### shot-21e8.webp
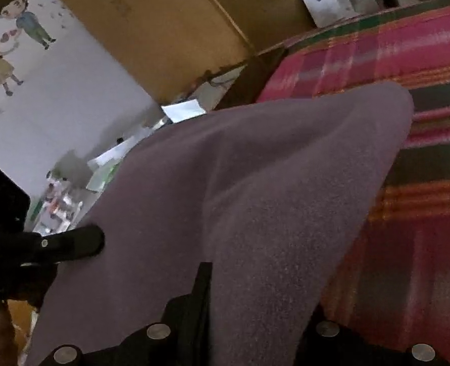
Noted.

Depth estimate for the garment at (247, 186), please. 13.2 centimetres
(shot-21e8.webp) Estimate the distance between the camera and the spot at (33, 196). 130.5 centimetres
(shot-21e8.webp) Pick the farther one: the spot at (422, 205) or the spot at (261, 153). the spot at (422, 205)
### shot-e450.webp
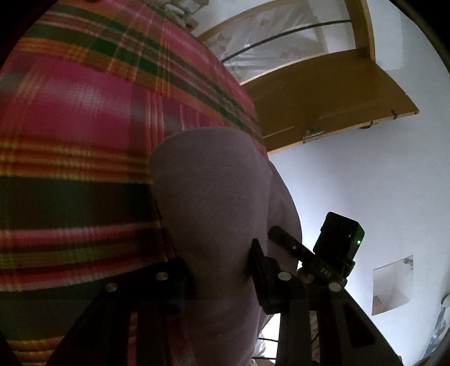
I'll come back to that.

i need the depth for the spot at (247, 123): 47.0 centimetres
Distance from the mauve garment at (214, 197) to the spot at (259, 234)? 4.5 centimetres
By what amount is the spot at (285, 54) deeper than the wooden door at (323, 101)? 22.2 centimetres
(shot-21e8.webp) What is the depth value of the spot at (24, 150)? 127.0 centimetres
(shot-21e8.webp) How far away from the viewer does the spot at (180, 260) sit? 14.6 centimetres
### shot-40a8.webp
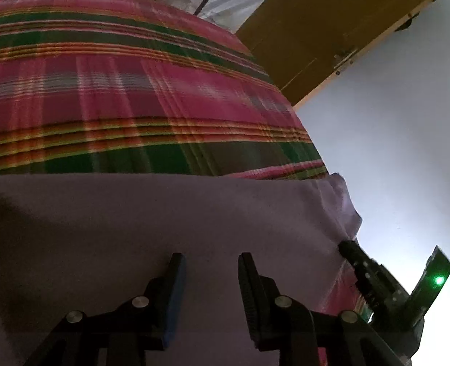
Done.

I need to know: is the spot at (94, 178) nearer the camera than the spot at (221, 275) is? yes
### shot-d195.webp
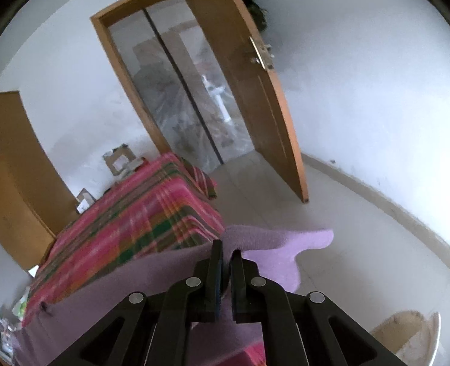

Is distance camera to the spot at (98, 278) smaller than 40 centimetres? yes
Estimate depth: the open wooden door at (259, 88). 95.2 centimetres
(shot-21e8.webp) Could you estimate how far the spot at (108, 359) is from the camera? 7.4 centimetres
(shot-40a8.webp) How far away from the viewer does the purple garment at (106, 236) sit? 10.0 centimetres
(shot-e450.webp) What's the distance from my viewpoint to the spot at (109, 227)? 11.2 centimetres
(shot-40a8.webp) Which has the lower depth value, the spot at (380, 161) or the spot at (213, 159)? the spot at (213, 159)
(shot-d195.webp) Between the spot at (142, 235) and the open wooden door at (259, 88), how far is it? 97.0 centimetres
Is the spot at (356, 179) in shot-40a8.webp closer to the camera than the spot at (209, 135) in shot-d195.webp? yes
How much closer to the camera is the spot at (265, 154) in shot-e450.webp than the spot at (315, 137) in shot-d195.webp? 65.2 centimetres
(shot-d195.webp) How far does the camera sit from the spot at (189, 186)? 42.4 centimetres
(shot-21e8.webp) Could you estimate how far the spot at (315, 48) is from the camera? 41.9 centimetres
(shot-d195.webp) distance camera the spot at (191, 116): 172.3 centimetres
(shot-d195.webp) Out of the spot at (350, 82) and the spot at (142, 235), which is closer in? the spot at (142, 235)
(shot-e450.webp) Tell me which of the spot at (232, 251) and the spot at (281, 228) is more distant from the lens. the spot at (281, 228)
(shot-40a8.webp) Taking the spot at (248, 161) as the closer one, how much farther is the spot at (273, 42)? 100.3 centimetres
